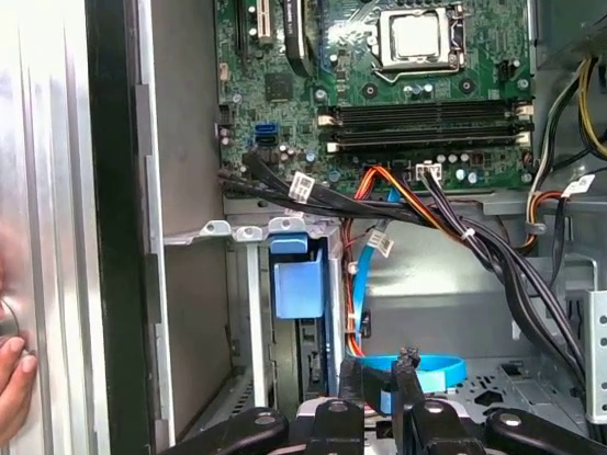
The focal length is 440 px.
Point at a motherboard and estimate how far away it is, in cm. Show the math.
Location: (369, 52)
Edges: (218, 66), (529, 66)
Span in the image = 529 − 218 = 311 px
Real span ≈ 24.1 cm
Depth = focal length × real span / span in the image = 440 × 24.1 / 311 = 34.1 cm
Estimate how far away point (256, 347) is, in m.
0.21
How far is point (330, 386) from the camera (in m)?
0.21
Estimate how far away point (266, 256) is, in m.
0.22
